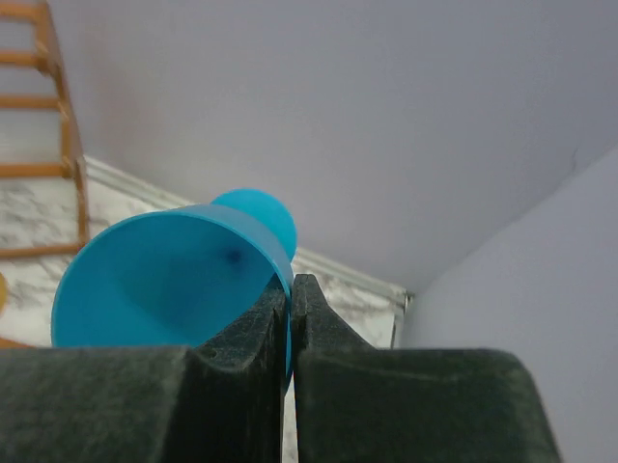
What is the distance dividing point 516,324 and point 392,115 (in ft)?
1.011

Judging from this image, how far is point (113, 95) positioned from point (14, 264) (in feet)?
0.964

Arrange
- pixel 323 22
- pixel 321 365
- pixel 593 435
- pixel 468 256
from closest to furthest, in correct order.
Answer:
pixel 321 365, pixel 593 435, pixel 323 22, pixel 468 256

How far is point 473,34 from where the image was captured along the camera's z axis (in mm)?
385

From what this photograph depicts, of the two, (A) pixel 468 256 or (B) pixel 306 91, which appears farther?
(A) pixel 468 256

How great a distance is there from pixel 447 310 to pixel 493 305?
120mm

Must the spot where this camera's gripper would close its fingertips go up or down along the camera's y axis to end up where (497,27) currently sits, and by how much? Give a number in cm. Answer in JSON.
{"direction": "up", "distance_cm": 22.4}

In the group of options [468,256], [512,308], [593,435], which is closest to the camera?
[593,435]

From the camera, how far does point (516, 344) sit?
1.524 feet

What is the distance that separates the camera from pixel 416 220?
613 millimetres

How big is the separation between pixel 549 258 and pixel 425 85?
0.859 feet

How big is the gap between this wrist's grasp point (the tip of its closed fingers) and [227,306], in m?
0.050

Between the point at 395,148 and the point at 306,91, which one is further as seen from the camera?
the point at 395,148

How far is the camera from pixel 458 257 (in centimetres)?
65.9

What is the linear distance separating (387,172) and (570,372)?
12.76 inches

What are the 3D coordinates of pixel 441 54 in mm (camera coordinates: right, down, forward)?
(142, -194, 408)

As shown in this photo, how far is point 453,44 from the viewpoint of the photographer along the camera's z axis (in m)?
0.397

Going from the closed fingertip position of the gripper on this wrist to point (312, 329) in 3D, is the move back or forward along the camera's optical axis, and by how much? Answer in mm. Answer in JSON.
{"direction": "back", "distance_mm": 60}

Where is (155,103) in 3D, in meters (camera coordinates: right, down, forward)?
(-0.230, -0.193, 0.562)

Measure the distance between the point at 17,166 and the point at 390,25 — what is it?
48.1cm

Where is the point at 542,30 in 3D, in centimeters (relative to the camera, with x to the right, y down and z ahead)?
(22.7, -19.9, 36.8)

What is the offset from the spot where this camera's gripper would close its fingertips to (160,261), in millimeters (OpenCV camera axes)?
(-59, -6, 17)

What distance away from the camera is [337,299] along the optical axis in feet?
2.324

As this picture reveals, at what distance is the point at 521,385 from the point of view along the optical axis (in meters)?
0.033

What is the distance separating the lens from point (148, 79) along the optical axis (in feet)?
1.744

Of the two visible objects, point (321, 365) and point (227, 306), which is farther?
point (227, 306)

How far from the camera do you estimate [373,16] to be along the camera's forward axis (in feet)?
1.301
